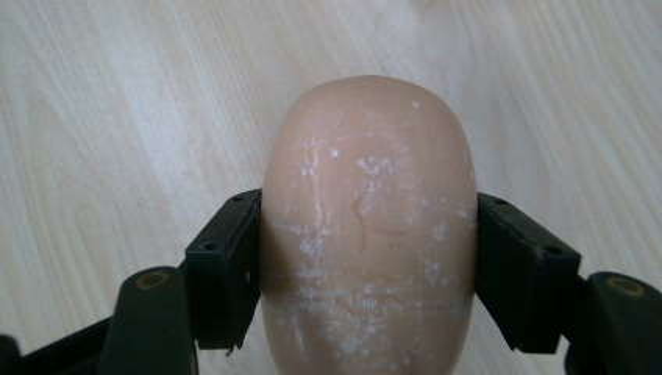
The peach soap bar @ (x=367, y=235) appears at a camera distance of 6.7 cm.
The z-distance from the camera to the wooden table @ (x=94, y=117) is 14.8 cm.
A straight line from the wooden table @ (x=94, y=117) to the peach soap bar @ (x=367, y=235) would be 14.3 cm long.
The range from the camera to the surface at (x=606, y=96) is 15.3 cm.
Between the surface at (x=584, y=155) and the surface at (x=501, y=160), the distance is 3.8 cm.
